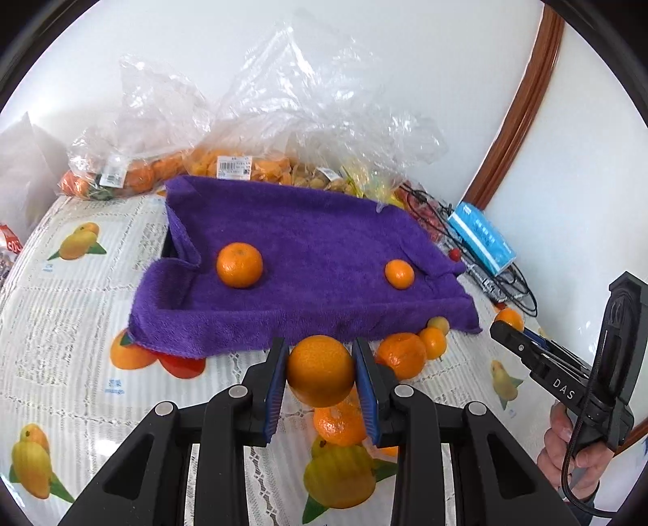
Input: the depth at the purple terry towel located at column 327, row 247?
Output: ~30.0cm
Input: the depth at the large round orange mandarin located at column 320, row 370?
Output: ~9.8cm
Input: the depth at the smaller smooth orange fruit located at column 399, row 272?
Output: ~27.3cm
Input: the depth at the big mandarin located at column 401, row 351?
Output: ~18.6cm
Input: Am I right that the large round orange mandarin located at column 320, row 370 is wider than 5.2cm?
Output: no
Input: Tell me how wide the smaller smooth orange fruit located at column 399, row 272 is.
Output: ~3.7cm
